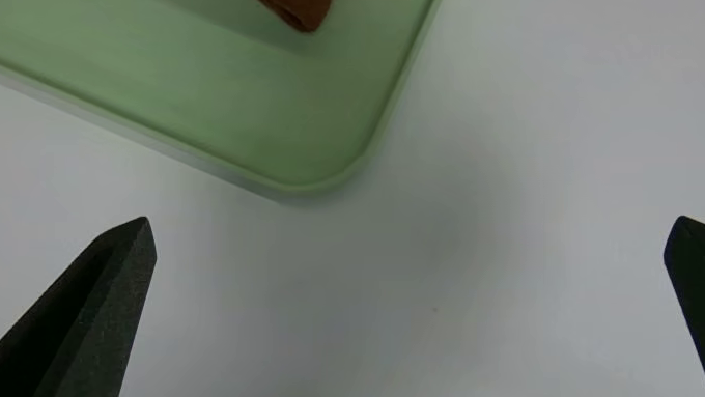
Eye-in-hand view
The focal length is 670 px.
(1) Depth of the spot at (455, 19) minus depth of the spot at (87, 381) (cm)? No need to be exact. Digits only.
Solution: 21
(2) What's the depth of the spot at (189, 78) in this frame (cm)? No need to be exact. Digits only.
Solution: 30
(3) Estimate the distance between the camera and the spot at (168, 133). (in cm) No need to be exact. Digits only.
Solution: 29
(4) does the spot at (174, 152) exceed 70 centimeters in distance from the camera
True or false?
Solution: False
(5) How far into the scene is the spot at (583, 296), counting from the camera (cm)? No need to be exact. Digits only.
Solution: 27
